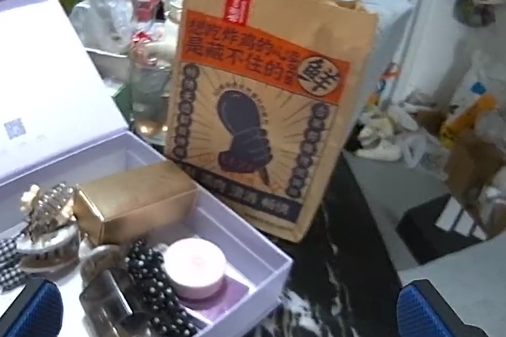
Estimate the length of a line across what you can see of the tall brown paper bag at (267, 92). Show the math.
Actual size: about 15.3 cm
Opposite edges: (174, 69), (351, 113)
Size in pixels = sqrt((351 - 174)^2 + (113 - 69)^2) = 182 px
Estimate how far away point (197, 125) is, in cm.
37.0
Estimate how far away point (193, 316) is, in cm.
30.1
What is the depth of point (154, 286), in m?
0.29
